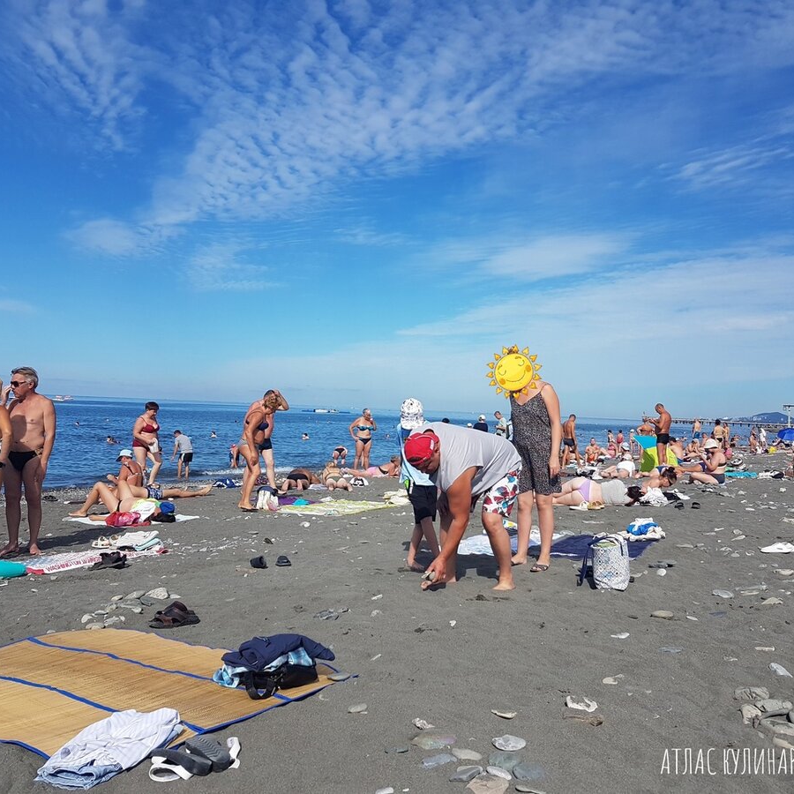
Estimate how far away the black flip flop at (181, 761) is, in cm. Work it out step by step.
Edge pixels: (151, 756), (210, 772)
Real size ≈ 26.6 cm
Apparent size = √((210 - 151)² + (772 - 756)²) = 61 px
Focal length ≈ 680 px
Distance = focal length · real size / apparent size = 680 · 26.6 / 61 = 296.5 cm
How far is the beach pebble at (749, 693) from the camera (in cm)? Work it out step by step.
Edge pixels: (734, 693), (769, 693)
Real size ≈ 20.5 cm
Apparent size = 769 - 734 = 35 px
Distance = focal length · real size / apparent size = 680 · 20.5 / 35 = 398.3 cm
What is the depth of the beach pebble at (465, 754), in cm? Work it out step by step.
Edge pixels: (451, 752), (482, 755)
Real size ≈ 14.2 cm
Apparent size = √((482 - 451)² + (755 - 752)²) = 31 px
Distance = focal length · real size / apparent size = 680 · 14.2 / 31 = 311.5 cm
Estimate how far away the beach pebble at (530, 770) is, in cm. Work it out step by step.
Edge pixels: (512, 771), (543, 771)
Real size ≈ 13.5 cm
Apparent size = 543 - 512 = 31 px
Distance = focal length · real size / apparent size = 680 · 13.5 / 31 = 296.1 cm
